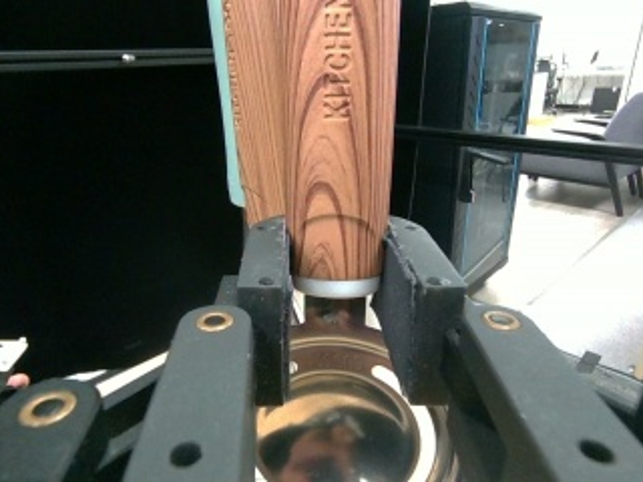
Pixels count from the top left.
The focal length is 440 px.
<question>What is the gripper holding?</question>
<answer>It is holding a brown wood-grain handle with a silver band at its end.</answer>
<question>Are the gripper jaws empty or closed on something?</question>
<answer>Closed on something</answer>
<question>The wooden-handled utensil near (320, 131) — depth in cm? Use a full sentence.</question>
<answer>In this image, the depth of the wooden-handled utensil near (320, 131) is roughly 9.1 cm.</answer>
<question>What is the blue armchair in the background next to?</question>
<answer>The chair is grey or purplish, not blue; it's near a dark cabinet.</answer>
